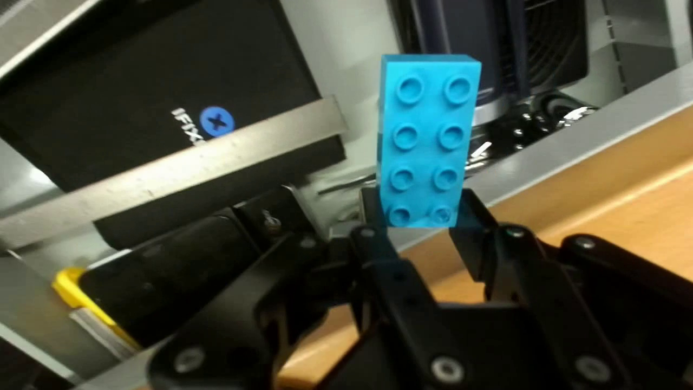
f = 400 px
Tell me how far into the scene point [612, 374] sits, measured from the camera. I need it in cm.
6.8 centimeters
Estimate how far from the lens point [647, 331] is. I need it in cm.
10.0 centimeters
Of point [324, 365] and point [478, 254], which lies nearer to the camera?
point [478, 254]
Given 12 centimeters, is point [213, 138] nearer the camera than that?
no
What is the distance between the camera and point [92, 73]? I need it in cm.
22.3 centimeters
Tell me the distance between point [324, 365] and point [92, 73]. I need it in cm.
20.8 centimeters
